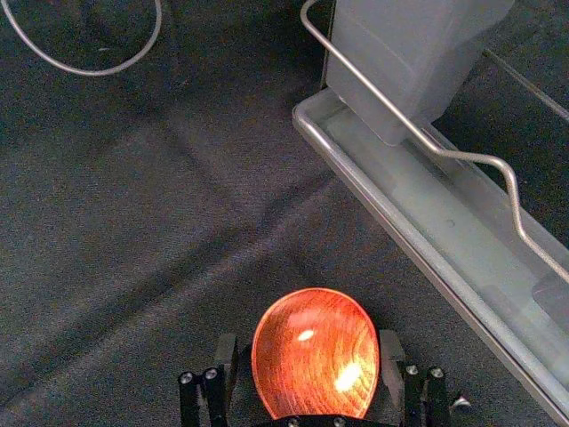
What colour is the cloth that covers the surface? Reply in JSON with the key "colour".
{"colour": "black"}
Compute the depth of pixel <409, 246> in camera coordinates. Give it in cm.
about 21.3 centimetres
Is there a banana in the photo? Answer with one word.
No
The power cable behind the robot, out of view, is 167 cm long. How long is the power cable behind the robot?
167 cm long
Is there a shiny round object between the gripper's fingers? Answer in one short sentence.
Yes, a shiny round object is between the gripper's fingers.
